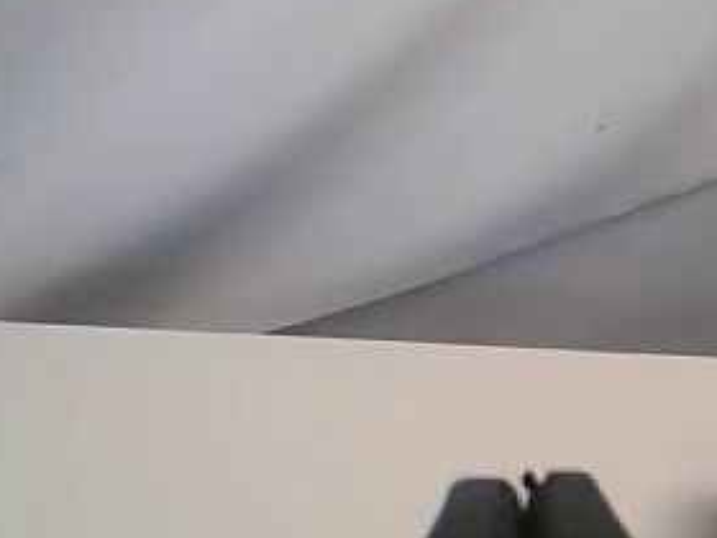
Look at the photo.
Find how much deeper the spot at pixel 572,162 is than the spot at pixel 165,521 in this image.
(a) 11cm
(b) 22cm
(c) 41cm
(d) 6cm
Answer: c
Work out how far the spot at pixel 165,521 is from the spot at pixel 3,416.
(a) 23cm
(b) 12cm
(c) 42cm
Answer: b
Along the viewing direction, how far away is the spot at pixel 218,142?
(a) 56cm
(b) 158cm
(c) 94cm
(d) 266cm
Answer: c
